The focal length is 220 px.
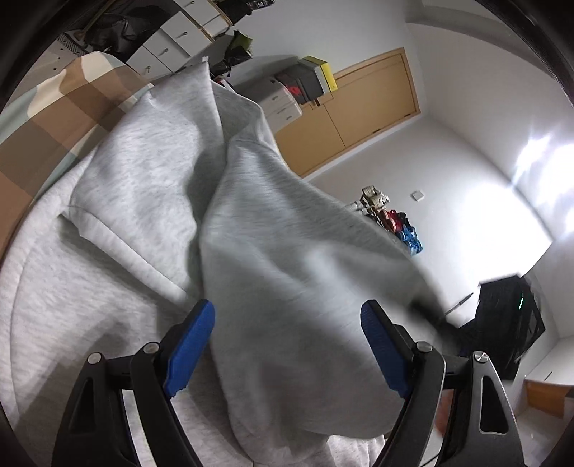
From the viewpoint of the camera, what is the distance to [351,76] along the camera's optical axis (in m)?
1.544

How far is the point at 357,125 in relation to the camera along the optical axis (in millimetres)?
2016

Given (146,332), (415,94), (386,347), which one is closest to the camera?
(386,347)

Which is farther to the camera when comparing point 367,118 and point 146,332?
point 367,118

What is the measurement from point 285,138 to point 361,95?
0.914m

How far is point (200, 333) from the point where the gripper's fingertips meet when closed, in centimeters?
5.8

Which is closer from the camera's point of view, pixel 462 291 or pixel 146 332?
pixel 146 332

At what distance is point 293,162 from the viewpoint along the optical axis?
2.260 metres

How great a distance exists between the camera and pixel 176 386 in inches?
2.34

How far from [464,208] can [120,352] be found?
2.247m

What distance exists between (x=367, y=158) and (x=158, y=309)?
251.5cm

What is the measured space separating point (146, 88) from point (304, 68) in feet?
5.163

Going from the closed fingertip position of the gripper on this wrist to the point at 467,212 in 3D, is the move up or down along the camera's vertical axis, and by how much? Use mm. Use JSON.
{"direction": "up", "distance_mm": 330}

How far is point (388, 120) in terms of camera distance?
79.18 inches

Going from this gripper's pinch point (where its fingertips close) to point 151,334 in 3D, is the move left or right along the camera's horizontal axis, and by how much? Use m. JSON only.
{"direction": "left", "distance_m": 0.089}

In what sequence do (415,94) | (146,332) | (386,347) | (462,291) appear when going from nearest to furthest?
(386,347) → (146,332) → (462,291) → (415,94)

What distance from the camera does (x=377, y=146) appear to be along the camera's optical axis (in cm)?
221.0

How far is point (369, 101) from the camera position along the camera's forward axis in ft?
5.854

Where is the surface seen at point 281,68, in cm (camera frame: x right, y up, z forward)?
(-5.2, 151.5, 144.0)

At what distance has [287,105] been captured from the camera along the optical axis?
132.1 centimetres

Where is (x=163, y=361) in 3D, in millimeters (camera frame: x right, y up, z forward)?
(-45, -42, 61)

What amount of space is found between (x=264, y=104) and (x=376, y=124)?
1432mm

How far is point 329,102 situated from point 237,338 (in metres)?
2.202

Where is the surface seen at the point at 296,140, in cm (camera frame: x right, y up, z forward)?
(8.8, 105.8, 204.5)

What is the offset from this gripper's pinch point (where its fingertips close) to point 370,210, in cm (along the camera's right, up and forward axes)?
(66.7, 31.3, 153.8)

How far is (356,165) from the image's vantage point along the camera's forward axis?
2.248 metres

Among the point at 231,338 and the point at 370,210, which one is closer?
the point at 231,338
